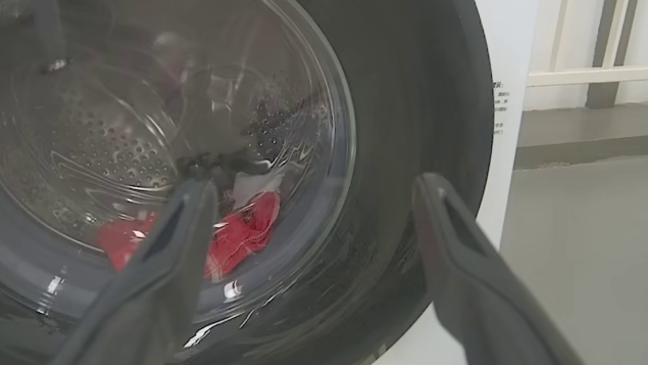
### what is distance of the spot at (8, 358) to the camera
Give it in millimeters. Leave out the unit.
374

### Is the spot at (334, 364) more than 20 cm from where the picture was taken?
Yes.

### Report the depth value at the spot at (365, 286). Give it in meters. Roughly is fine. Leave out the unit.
0.40

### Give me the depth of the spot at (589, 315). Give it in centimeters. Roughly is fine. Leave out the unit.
85

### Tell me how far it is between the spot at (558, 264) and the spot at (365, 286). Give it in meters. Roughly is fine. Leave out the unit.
0.71

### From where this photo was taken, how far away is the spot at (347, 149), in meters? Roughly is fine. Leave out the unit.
0.38

